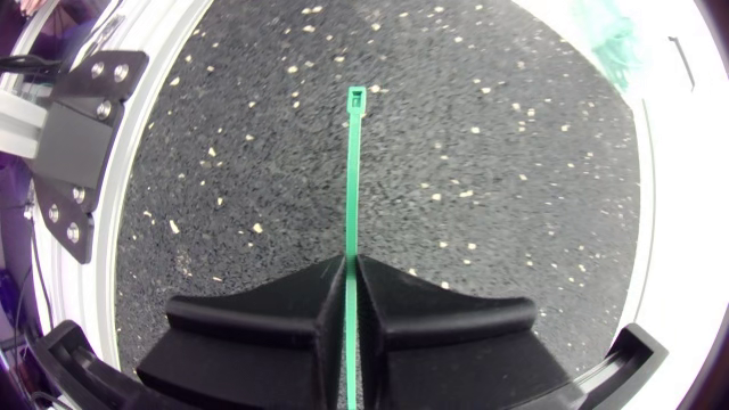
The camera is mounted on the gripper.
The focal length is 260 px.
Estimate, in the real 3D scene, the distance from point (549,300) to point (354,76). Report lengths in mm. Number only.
244
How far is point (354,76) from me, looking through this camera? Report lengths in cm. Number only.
16.2
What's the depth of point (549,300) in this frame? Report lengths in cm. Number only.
16.5
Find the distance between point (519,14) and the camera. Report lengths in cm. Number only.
19.4
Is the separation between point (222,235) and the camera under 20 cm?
yep
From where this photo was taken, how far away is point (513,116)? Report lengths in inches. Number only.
6.9
